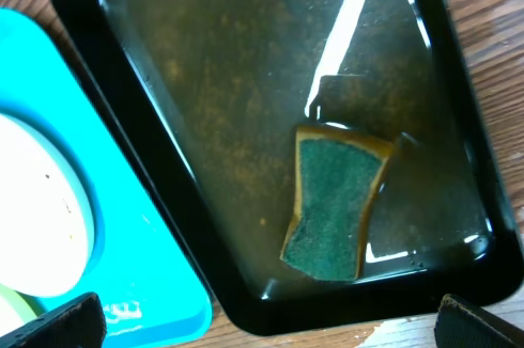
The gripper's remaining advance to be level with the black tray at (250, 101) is 15.4 centimeters.
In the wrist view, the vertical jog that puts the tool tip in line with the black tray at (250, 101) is 2.7 centimeters up.
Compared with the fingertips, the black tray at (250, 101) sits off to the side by 1.2 centimeters left.
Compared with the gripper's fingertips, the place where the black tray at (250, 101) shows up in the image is higher.
